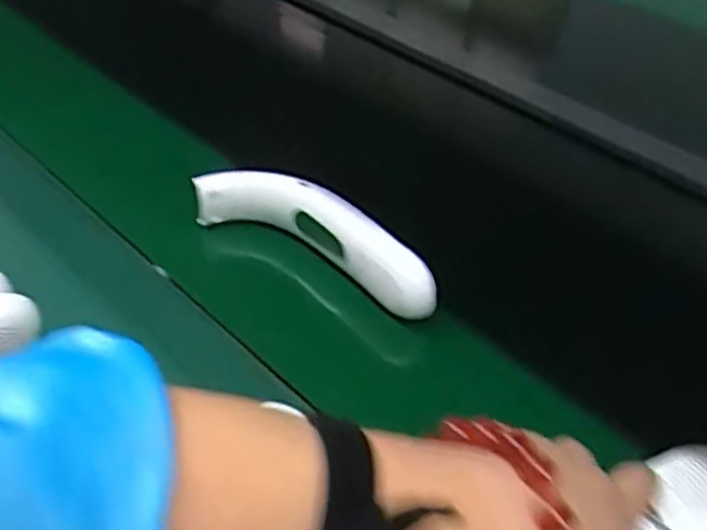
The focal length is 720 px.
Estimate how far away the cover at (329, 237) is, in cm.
53.6
